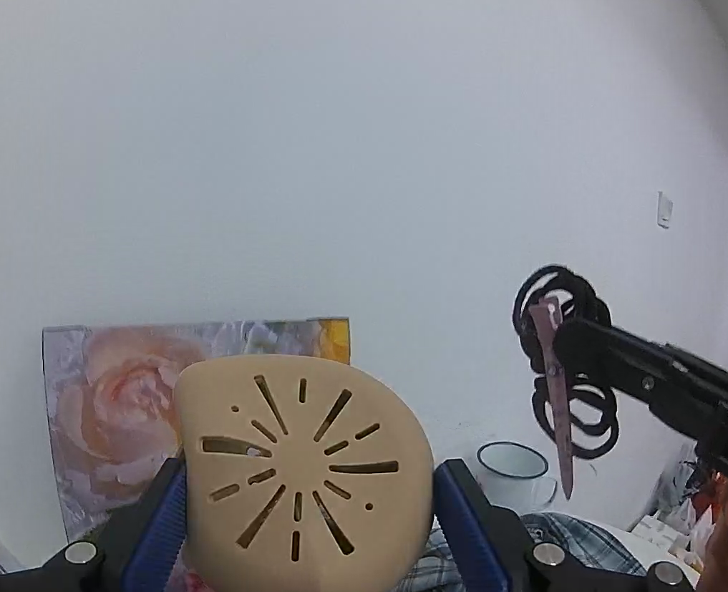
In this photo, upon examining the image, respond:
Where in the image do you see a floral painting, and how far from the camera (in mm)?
(115, 410), 333 mm

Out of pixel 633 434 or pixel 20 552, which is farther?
pixel 633 434

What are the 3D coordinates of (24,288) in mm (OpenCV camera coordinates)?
(-309, -17, 318)

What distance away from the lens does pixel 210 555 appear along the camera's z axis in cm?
8.5

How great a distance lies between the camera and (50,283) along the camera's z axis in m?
0.33

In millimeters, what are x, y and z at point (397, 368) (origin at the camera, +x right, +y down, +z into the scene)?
(43, 91, 556)

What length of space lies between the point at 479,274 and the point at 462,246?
0.174 feet

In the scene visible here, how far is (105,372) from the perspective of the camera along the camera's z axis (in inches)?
13.15

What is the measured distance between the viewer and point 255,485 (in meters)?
0.10

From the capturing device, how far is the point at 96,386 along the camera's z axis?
0.33 m

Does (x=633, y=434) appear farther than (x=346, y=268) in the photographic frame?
Yes

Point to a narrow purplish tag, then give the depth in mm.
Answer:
(555, 396), 159 mm

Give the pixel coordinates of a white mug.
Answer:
[512,468]

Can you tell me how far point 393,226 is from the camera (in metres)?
0.52

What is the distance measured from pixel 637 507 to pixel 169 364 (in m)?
1.64

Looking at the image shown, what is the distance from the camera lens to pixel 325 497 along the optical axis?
98 millimetres

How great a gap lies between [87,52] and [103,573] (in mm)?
448

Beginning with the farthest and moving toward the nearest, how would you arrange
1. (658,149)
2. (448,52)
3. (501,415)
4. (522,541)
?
(658,149) → (501,415) → (448,52) → (522,541)

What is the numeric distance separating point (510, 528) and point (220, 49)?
467 mm

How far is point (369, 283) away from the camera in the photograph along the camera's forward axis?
20.27 inches
